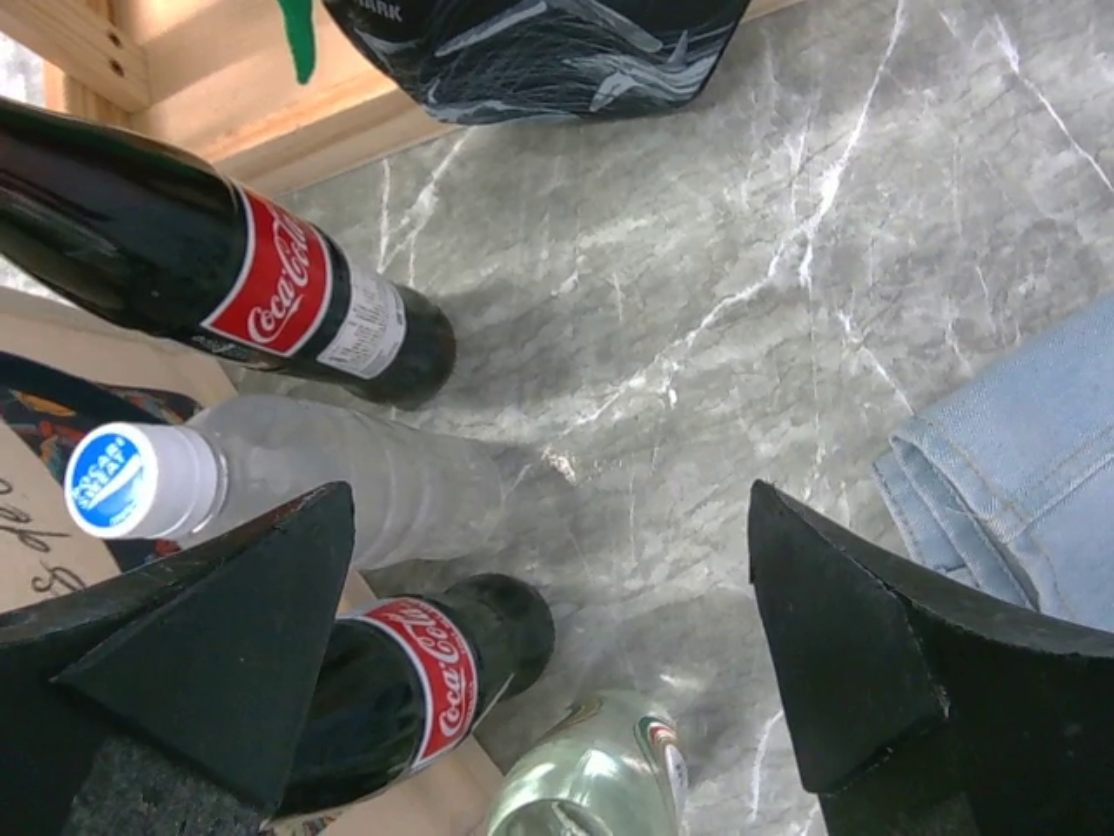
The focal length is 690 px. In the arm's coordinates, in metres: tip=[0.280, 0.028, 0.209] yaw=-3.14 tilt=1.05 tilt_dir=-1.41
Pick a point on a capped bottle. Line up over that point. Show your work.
Capped bottle: pixel (409, 476)
Going straight down, the gripper lands at: (671, 510)
Error right in the image ~ -0.087 m
Error up in the image ~ 0.012 m
Image right, in the arm's axes = (cos(yaw), sin(yaw)) = (cos(-3.14), sin(-3.14)) = (-1.000, -0.002)
Image up, in the arm's axes = (-sin(yaw), cos(yaw)) = (0.002, -1.000)
Move = error right * image right + error up * image up = -0.087 * (-1.000, -0.002) + 0.012 * (0.002, -1.000) = (0.087, -0.012) m
Target = tip + move = (0.280, 0.028) + (0.087, -0.012) = (0.367, 0.016) m
Distance to move = sqrt(0.087**2 + (-0.012)**2) = 0.088 m
Lined up to begin with (within 0.02 m)? 0.088 >= 0.02, so no
